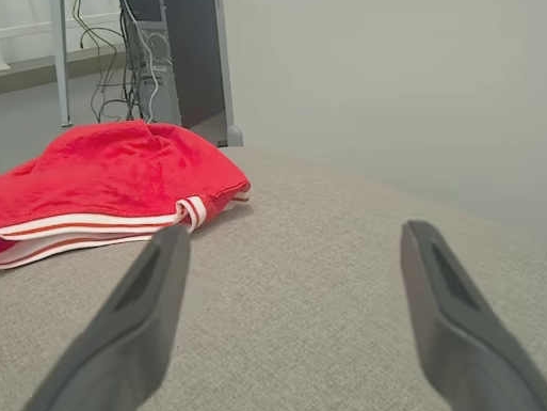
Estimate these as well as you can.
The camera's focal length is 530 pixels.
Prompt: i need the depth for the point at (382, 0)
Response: 72.4 centimeters

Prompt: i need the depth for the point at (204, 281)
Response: 35.3 centimeters

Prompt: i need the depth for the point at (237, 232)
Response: 41.2 centimeters

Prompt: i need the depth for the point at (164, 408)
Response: 26.1 centimeters

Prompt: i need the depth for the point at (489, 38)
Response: 63.4 centimeters

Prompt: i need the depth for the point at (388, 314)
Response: 31.0 centimeters

